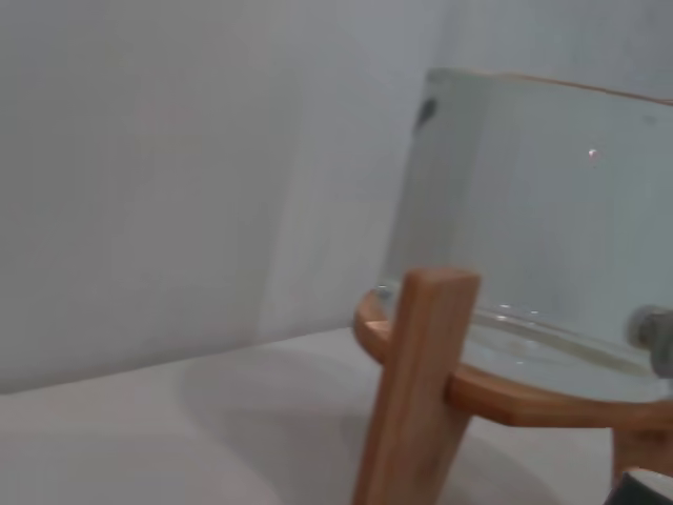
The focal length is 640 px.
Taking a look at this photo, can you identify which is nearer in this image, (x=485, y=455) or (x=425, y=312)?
(x=425, y=312)

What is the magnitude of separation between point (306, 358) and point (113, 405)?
162mm

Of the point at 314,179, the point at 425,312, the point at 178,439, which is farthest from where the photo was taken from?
the point at 314,179

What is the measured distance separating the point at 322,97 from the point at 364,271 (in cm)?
17.0

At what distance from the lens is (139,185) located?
39.3 centimetres

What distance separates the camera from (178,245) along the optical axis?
42.6cm

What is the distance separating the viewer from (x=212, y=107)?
410 mm

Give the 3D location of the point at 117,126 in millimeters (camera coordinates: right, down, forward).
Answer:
(-122, -74, 372)

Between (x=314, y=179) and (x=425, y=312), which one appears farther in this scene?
(x=314, y=179)

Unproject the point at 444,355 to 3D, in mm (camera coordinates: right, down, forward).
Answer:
(42, 37, 237)

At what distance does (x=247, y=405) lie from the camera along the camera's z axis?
0.40 m

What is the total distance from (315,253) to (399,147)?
11.7cm

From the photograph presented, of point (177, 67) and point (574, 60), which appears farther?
point (574, 60)

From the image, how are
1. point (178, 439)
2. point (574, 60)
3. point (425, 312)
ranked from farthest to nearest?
point (574, 60)
point (178, 439)
point (425, 312)

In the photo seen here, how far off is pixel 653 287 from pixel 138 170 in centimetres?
28.6

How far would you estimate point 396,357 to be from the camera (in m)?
0.23

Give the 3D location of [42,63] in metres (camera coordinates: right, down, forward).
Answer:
(-0.148, -0.099, 0.335)

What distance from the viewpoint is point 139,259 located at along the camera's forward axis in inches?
16.13

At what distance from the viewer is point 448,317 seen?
23.3cm

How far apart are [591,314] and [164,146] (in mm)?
265

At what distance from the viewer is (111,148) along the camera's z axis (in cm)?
37.4

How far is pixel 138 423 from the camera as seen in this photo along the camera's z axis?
0.36 m

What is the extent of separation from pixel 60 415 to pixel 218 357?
12.9 centimetres
